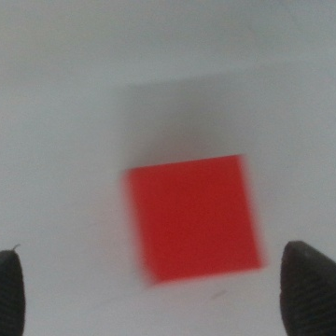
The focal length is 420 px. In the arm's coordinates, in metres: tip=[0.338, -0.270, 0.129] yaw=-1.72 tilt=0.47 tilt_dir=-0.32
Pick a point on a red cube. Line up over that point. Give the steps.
Red cube: pixel (193, 217)
Going straight down, the gripper lands at: (140, 248)
Error right in the image: about 0.023 m
Error up in the image: about 0.013 m
Image right, in the arm's axes = (cos(yaw), sin(yaw)) = (cos(-1.72), sin(-1.72)) = (-0.149, -0.989)
Image up, in the arm's axes = (-sin(yaw), cos(yaw)) = (0.989, -0.149)
Move = error right * image right + error up * image up = 0.023 * (-0.149, -0.989) + 0.013 * (0.989, -0.149) = (0.009, -0.025) m
Goal = tip + move = (0.338, -0.270) + (0.009, -0.025) = (0.347, -0.295) m
Length of the move = sqrt(0.009^2 + (-0.025)^2) = 0.027 m
Already lined up (within 0.02 m)? 0.027 >= 0.02, so no
